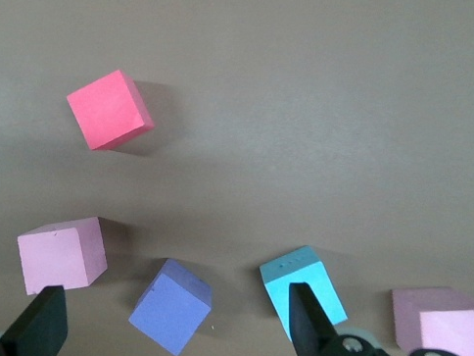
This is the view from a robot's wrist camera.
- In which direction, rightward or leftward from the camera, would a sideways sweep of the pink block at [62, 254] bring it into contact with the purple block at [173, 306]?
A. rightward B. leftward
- A
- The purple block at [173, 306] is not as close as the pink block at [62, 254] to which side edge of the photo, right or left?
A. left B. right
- A
